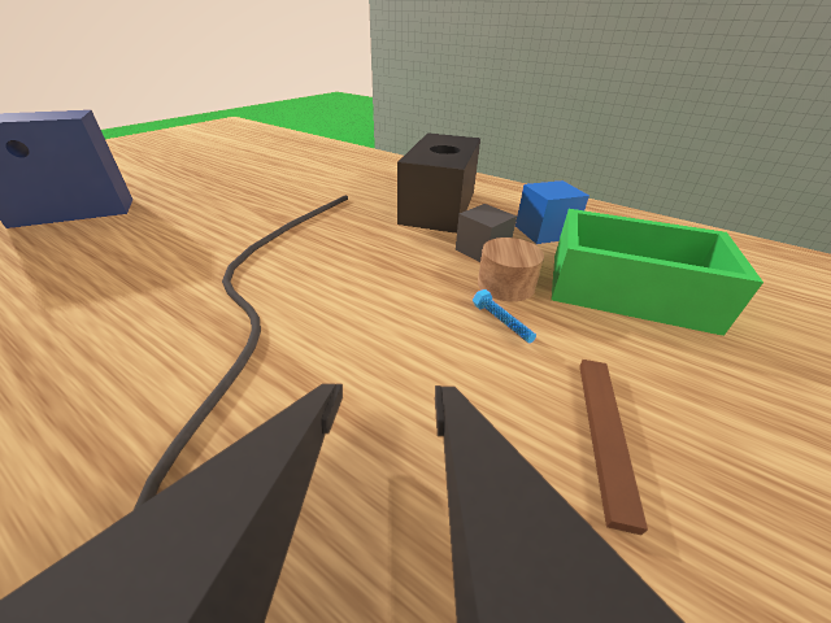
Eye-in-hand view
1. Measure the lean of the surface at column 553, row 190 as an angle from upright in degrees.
90°
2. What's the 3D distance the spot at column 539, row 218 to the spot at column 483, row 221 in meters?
0.050 m
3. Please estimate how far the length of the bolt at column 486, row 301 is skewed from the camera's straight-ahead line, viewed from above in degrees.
34°
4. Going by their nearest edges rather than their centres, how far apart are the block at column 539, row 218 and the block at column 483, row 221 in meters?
0.025 m
